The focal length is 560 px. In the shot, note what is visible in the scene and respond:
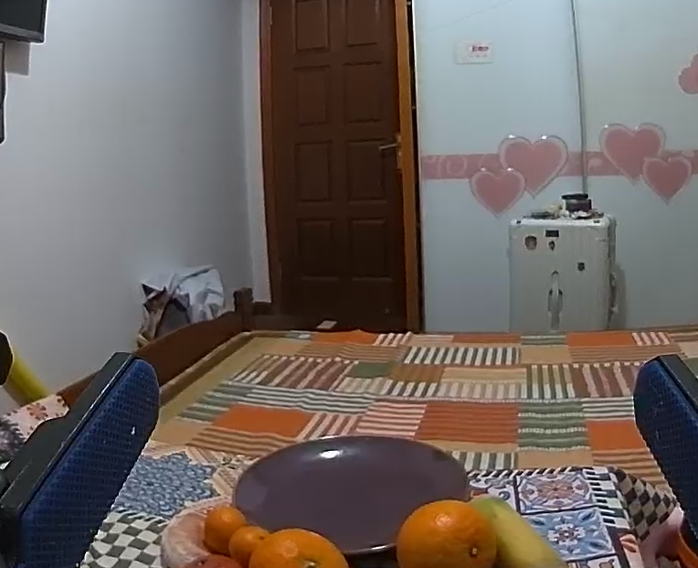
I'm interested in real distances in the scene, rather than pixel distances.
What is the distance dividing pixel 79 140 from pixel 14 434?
129.8cm

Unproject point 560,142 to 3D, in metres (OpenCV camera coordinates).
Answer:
(0.853, -0.560, 2.118)

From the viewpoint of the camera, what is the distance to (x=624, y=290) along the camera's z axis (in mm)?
2143

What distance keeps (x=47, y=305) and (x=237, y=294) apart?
0.637 m

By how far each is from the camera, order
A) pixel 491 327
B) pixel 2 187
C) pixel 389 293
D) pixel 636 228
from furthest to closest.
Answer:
pixel 389 293, pixel 491 327, pixel 636 228, pixel 2 187

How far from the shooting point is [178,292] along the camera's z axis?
2.121 metres

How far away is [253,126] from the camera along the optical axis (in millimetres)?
3068

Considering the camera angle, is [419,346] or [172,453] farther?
[419,346]

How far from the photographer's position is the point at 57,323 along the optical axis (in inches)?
66.26

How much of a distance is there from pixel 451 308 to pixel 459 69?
1.003 metres

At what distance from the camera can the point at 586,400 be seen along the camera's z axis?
1.037m

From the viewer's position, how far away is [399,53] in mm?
2189

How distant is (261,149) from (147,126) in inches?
38.54

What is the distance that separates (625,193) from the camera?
2.076 m

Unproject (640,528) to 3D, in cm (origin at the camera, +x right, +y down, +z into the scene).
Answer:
(28.4, 25.7, 47.9)

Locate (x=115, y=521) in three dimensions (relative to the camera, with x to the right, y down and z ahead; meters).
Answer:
(-0.203, 0.210, 0.431)

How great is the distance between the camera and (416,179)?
7.458 ft

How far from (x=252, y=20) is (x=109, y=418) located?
3.272m

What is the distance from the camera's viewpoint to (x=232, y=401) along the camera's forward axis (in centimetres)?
117.7

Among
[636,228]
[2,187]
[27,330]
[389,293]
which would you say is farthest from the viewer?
[389,293]

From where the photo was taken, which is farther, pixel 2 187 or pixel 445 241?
pixel 445 241

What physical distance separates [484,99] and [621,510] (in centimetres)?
203.7

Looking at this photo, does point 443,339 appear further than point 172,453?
Yes
